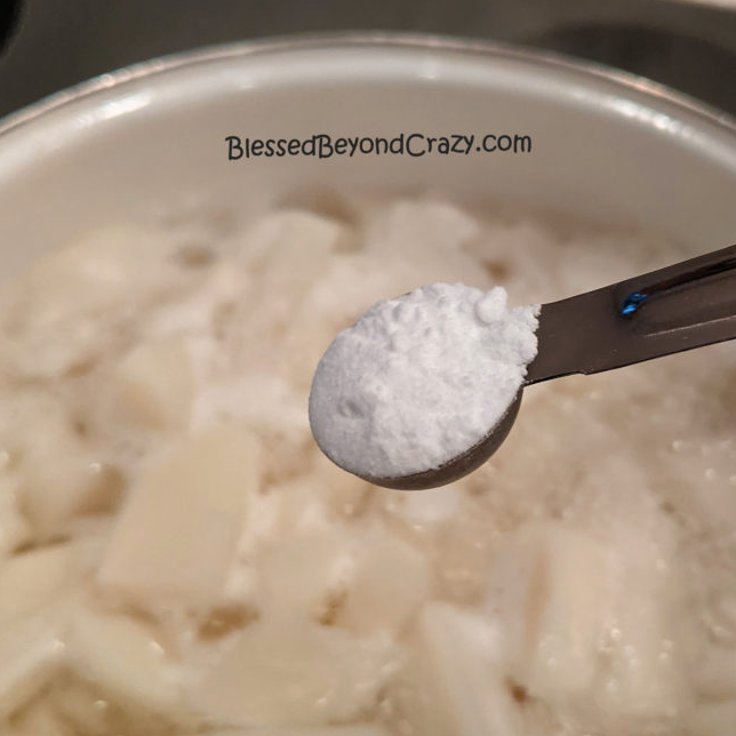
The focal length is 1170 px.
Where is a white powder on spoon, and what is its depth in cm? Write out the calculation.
Location: (421, 380)
Edge pixels: (317, 442), (537, 306)
Apparent size = √((537 - 317)² + (442 - 306)²) = 259 px
Actual size ≈ 2.9 cm
Distance from the camera = focal length × actual size / apparent size = 1170 × 2.9 / 259 = 13.1 cm
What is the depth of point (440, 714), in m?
0.153
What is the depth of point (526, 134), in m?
0.185
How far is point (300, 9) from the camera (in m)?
0.195
